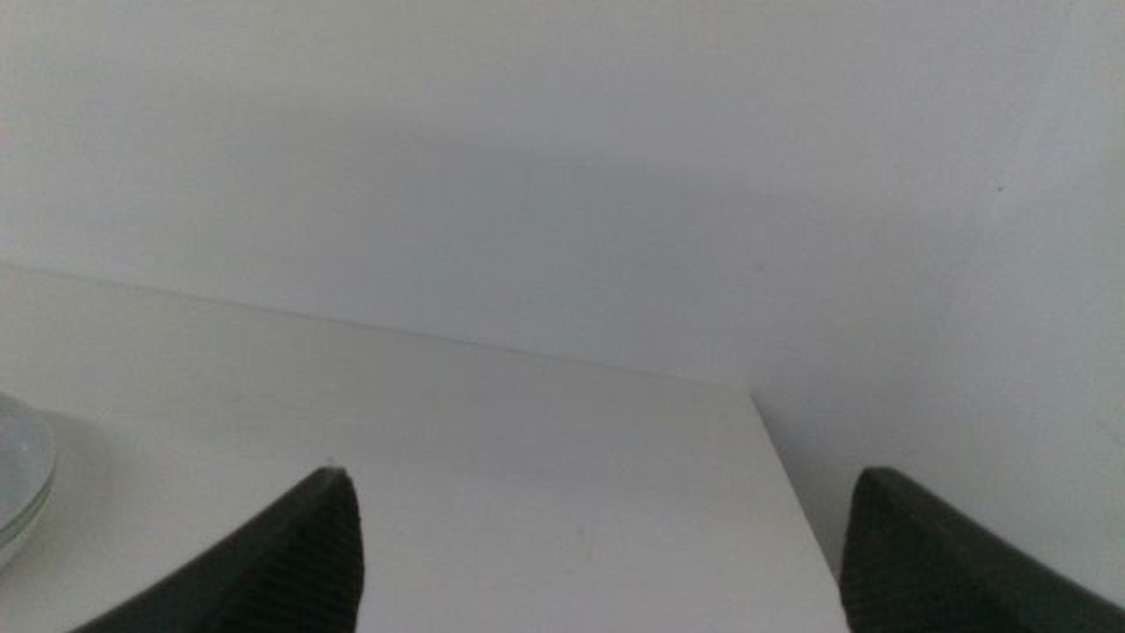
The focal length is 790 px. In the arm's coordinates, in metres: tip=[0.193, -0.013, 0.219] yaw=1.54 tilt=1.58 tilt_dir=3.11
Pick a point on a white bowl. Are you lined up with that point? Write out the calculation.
White bowl: at (29, 458)
Spot straight below the gripper: below the picture
Offset right in the picture ~ -0.260 m
Offset up in the picture ~ 0.269 m
Picture right, in the arm's axes = (cos(yaw), sin(yaw)) = (cos(1.54), sin(1.54)) = (0.031, 1.000)
Picture up, in the arm's axes = (-sin(yaw), cos(yaw)) = (-1.000, 0.031)
Move = offset right * picture right + offset up * picture up = -0.260 * (0.031, 1.000) + 0.269 * (-1.000, 0.031) = (-0.277, -0.252) m
New position = tip + move = (0.193, -0.013) + (-0.277, -0.252) = (-0.084, -0.265) m
Distance to move = sqrt((-0.277)**2 + (-0.252)**2) = 0.374 m
Lined up (within 0.02 m)? 0.374 >= 0.02, so no
